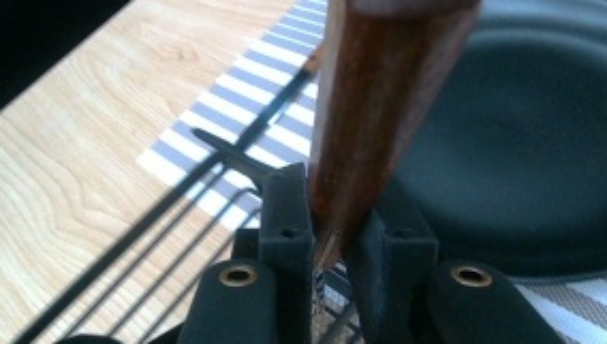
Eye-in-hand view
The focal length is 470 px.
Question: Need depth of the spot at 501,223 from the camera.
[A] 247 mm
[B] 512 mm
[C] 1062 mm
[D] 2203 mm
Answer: A

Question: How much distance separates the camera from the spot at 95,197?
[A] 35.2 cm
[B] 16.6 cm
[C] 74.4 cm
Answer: A

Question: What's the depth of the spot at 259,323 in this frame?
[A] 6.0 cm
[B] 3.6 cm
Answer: A

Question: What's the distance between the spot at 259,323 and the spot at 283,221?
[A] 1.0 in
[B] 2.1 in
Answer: A

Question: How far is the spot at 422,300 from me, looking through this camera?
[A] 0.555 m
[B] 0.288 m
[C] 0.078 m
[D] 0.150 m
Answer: C

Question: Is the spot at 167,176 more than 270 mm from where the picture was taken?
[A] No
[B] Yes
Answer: B

